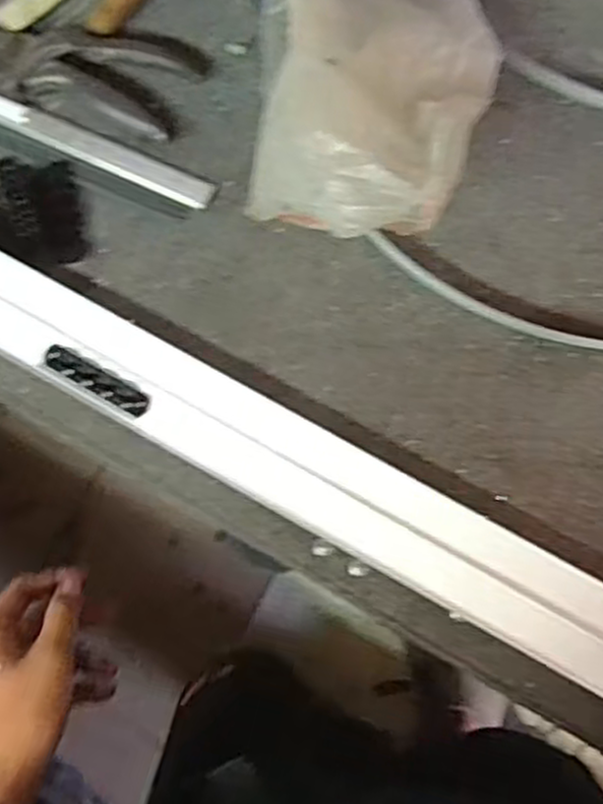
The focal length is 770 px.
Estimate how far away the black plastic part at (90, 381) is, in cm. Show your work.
Opposite edges: (45, 351), (148, 410)
True size ≈ 8.0 cm
Apparent size = √((148 − 45)² + (410 − 351)²) = 119 px
Distance = focal length × true size / apparent size = 770 × 8.0 / 119 = 51.8 cm
